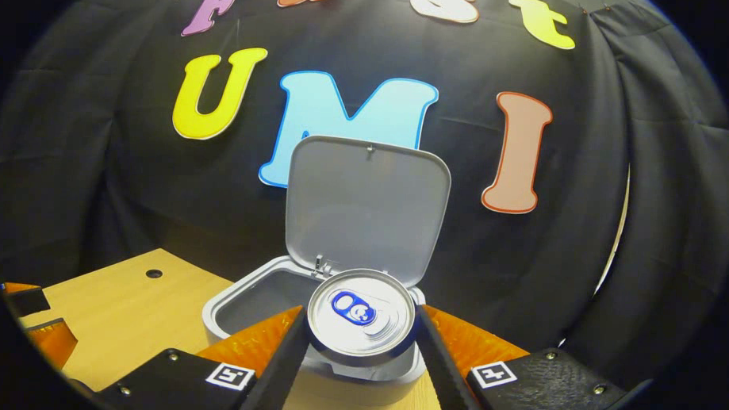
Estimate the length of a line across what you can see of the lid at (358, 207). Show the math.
True span ≈ 19.2 cm
Edge pixels: (287, 194), (441, 224)
Span in the image = sqrt((441 - 287)^2 + (224 - 194)^2) = 157 px
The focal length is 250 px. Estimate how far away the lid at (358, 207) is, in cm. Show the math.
Distance = focal length * true span / span in the image = 250 * 19.2 / 157 = 30.6 cm
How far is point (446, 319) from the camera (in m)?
0.119
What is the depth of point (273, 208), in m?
0.545
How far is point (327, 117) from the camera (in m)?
0.482
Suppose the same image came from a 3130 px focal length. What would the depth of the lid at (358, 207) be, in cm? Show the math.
Distance = focal length * true span / span in the image = 3130 * 19.2 / 157 = 382.8 cm
